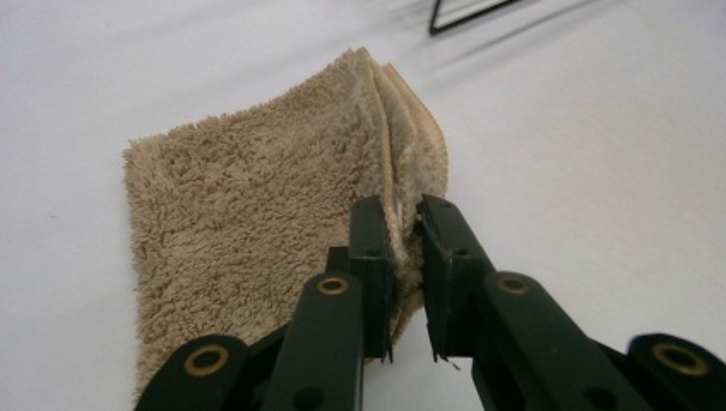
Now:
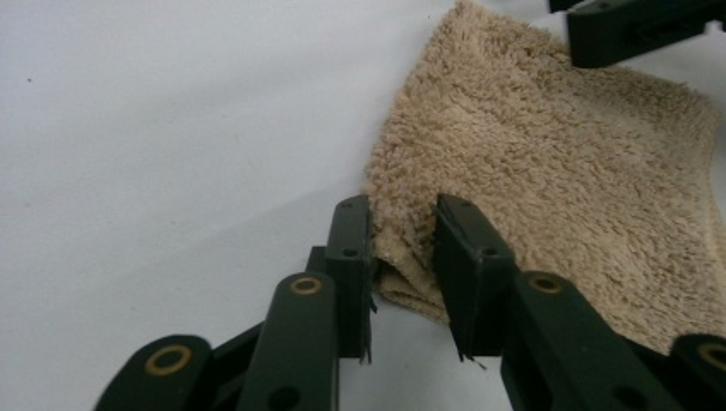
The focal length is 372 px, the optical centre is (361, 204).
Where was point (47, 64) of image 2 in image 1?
[63, 200]
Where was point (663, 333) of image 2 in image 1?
hidden
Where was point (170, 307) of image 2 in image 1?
hidden
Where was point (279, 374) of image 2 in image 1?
on the gripper
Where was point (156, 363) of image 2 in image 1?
on the gripper
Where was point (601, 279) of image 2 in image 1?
hidden
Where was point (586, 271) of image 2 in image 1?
hidden
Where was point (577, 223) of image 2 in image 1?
hidden
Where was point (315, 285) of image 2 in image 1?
on the gripper
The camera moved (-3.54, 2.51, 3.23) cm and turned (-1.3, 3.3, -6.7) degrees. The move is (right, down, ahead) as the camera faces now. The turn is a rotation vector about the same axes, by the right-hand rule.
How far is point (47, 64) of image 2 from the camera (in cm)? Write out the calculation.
Match in image 1: (63, 200)
Lens distortion: small
Without the rotation = (63, 200) rotated by (1.3, -3.3, 6.7) degrees = (29, 153)
Parallax in y = 153 − 64 = 89 px
Pixels from centre = 153 − 204 = -51 px
Depth = (focal length × move down − pixels from centre × move ahead) ÷ parallax = (372 × 2.51 − (-51) × 3.23) ÷ 89 = (933.72 − (-164.73)) ÷ 89 = 1098.45 ÷ 89 = 12.3 cm
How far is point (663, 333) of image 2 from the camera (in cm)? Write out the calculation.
Match in image 1: hidden, so can't triangulate
Depth by eye ≈ 10.3 cm
